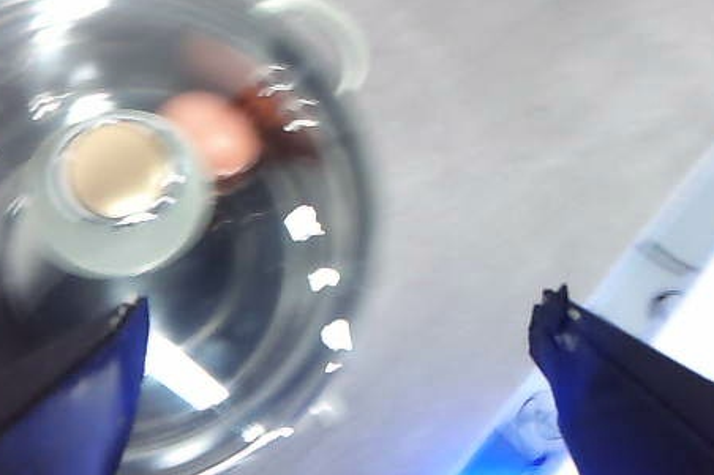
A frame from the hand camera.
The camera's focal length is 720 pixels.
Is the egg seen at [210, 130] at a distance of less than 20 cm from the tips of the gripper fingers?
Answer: no
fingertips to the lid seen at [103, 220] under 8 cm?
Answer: no
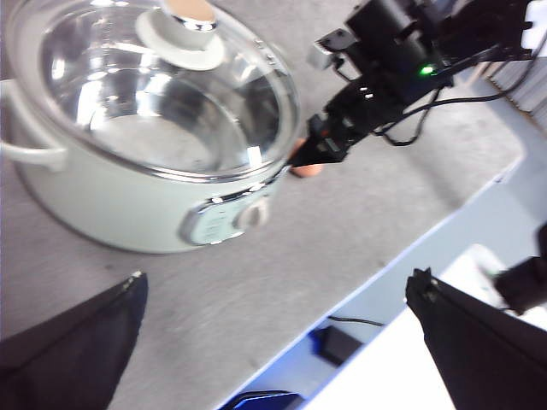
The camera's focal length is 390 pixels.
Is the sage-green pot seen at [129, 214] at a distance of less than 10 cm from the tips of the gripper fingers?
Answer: no
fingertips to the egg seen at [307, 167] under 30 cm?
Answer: no
